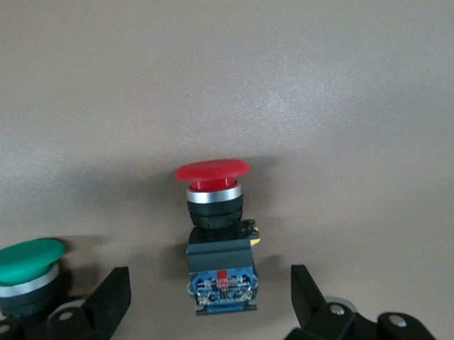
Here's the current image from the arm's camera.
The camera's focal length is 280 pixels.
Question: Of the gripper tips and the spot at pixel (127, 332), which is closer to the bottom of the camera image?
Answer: The spot at pixel (127, 332) is nearer the bottom of the camera image than the gripper tips.

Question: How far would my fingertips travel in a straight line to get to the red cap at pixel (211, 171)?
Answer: My estimate: 6.2 centimeters.

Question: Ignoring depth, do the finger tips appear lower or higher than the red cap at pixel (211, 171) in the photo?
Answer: The finger tips are lower in the photo.

